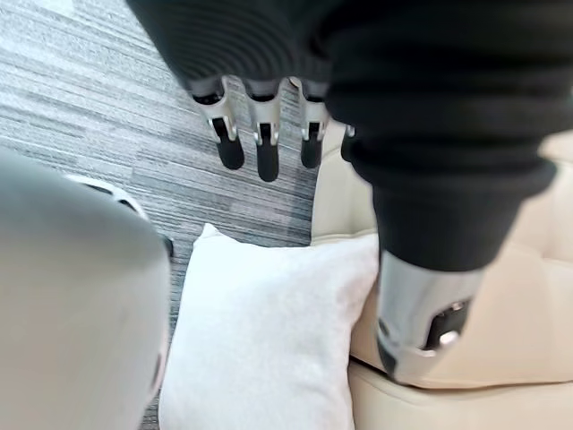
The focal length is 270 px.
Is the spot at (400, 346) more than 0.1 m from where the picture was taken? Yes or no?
No
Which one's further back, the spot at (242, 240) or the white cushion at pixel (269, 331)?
spot at (242, 240)
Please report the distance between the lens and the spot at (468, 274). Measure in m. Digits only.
0.063
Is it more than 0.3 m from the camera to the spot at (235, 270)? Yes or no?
Yes
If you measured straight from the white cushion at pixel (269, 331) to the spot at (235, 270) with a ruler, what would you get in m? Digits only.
0.118
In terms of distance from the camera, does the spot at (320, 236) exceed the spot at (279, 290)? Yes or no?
Yes
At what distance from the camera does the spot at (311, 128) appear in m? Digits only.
0.162
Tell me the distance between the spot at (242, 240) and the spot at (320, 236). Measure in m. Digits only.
0.180
